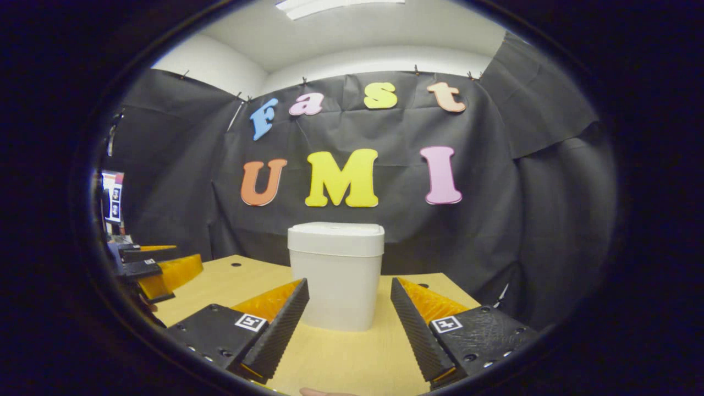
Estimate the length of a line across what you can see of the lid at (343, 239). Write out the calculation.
Actual size ≈ 19.2 cm
Endpoints: (287, 237), (384, 241)
Size in the image = sqrt((384 - 287)^2 + (241 - 237)^2) = 97 px
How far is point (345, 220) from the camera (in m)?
0.792
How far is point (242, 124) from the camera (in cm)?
97.3
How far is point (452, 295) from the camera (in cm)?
47.2
